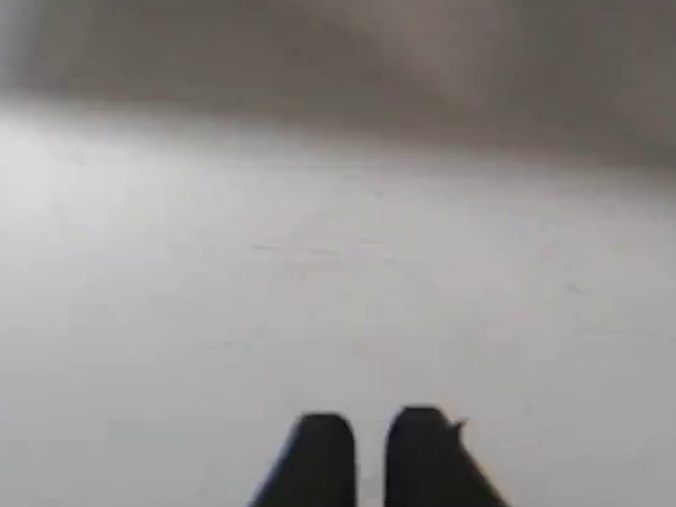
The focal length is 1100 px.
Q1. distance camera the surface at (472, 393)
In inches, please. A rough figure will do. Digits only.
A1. 11

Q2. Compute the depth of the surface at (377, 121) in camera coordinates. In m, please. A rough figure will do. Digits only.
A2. 0.28

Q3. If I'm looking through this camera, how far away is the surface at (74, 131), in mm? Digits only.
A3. 275

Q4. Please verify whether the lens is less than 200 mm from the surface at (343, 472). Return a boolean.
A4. true

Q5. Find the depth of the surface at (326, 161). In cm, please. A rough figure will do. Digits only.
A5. 28

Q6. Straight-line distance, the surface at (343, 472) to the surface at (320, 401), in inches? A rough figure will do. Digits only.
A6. 7

